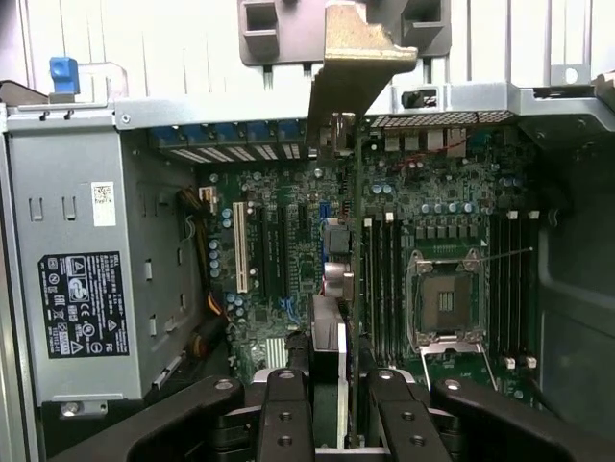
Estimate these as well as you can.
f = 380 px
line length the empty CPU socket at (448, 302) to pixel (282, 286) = 16 cm.
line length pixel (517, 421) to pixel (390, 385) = 3 cm.
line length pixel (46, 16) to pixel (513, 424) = 50 cm.
